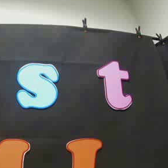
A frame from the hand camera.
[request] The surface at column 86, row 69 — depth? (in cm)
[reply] 109 centimetres
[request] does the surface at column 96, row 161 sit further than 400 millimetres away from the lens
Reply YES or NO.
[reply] YES
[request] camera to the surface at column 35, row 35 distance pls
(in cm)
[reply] 111 centimetres
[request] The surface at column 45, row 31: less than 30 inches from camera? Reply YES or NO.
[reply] NO
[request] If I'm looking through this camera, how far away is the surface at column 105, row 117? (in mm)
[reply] 991 millimetres
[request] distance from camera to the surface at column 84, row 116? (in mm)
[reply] 959 millimetres
